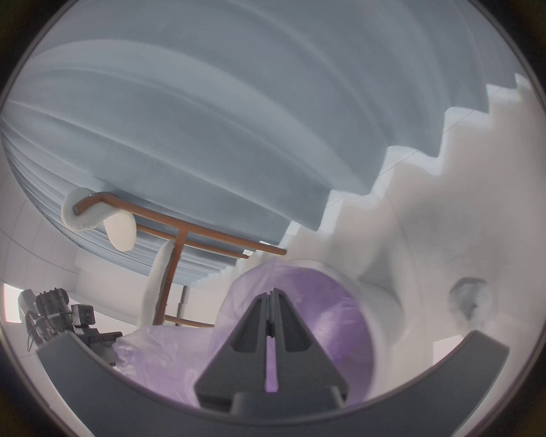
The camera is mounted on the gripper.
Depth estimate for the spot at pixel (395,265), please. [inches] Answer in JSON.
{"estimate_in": 10.0}
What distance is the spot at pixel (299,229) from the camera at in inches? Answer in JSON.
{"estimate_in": 22.3}
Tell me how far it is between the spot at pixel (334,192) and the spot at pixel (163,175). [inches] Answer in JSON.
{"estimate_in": 19.7}
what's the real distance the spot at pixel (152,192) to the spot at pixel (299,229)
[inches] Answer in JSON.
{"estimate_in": 20.3}
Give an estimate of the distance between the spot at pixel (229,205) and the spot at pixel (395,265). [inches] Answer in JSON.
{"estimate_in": 18.4}
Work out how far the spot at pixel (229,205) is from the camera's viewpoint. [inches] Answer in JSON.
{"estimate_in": 17.6}
